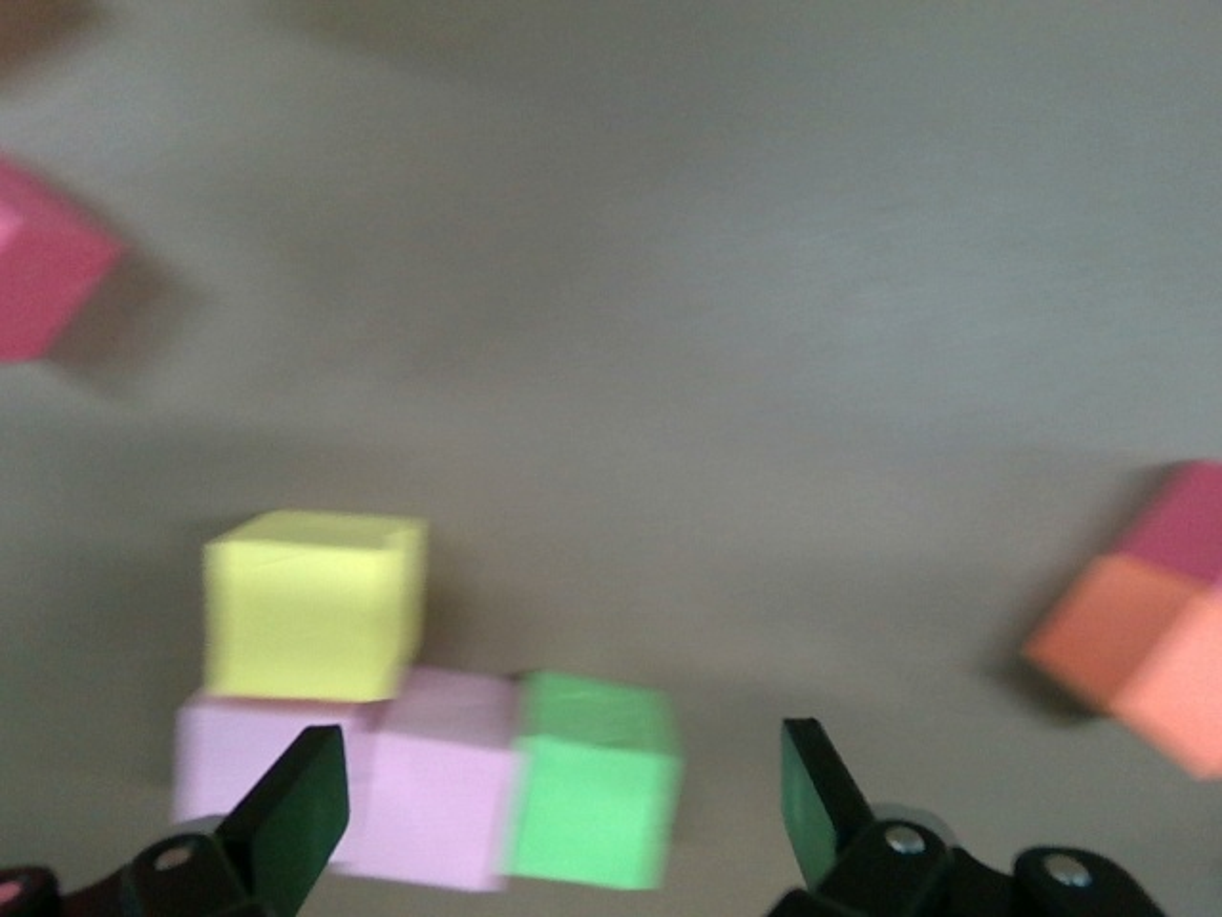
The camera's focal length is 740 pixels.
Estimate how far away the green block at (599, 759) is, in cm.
29.8
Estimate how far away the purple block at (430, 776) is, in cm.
27.8
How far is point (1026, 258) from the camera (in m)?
0.333
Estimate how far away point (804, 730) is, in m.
0.141
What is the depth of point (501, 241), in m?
0.316
